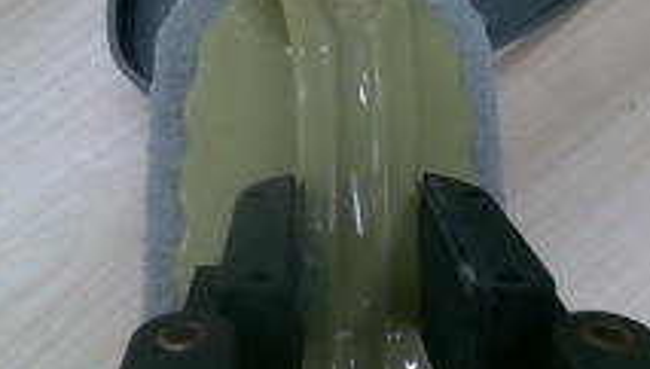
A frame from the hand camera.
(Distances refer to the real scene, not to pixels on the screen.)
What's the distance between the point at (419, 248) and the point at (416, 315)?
Approximately 10mm
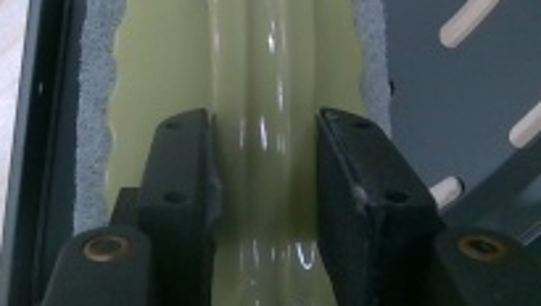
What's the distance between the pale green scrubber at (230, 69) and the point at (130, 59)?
Approximately 27mm
